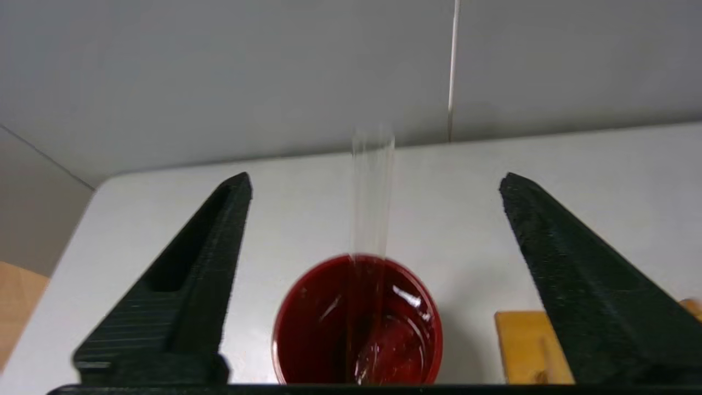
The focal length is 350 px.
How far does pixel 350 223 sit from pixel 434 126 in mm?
119

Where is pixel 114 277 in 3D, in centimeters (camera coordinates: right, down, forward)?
(-21.8, 7.8, 32.8)

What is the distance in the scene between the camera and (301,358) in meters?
0.195

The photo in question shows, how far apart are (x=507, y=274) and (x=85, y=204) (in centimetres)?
51.4

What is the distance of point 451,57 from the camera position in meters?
0.266

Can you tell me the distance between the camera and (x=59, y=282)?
1.106 ft

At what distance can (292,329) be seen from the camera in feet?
0.623

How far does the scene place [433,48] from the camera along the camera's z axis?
260 millimetres

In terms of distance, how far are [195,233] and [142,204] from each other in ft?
1.095

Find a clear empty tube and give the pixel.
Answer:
(372,208)

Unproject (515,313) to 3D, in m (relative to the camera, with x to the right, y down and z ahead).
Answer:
(0.112, 0.079, 0.233)

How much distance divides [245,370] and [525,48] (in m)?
0.313

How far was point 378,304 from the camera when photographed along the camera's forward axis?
0.217 m

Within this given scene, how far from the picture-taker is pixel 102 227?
366 millimetres

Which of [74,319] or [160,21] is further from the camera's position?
[74,319]

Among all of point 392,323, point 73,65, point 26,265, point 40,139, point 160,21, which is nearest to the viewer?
point 392,323

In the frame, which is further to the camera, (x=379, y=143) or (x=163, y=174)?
(x=163, y=174)

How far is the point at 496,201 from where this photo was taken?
0.295 m
